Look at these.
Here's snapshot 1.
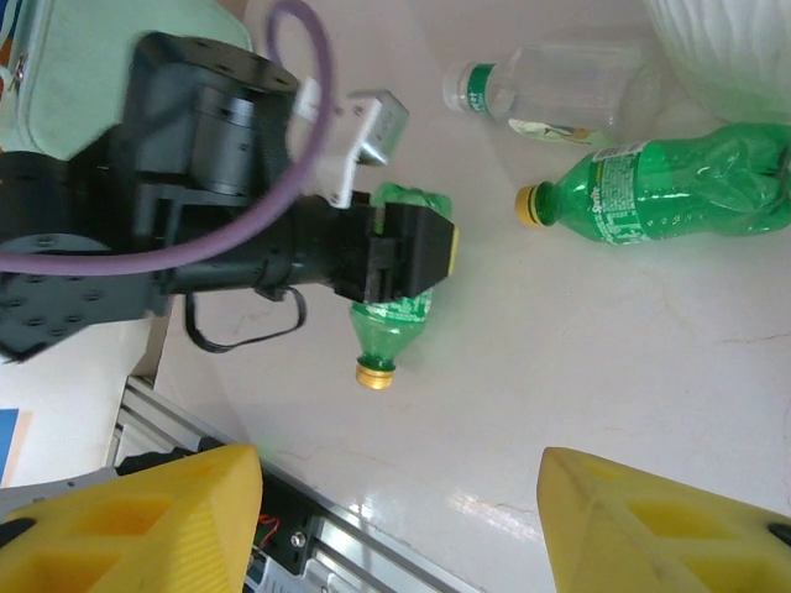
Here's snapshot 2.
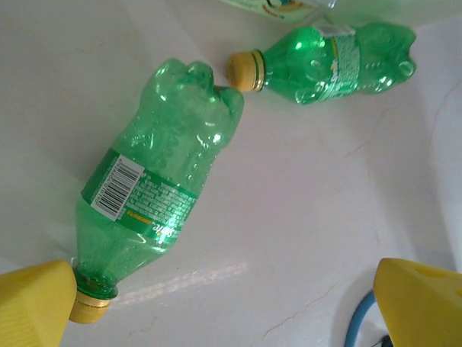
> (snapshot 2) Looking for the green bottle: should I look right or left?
left
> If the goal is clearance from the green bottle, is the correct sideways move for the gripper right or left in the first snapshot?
left
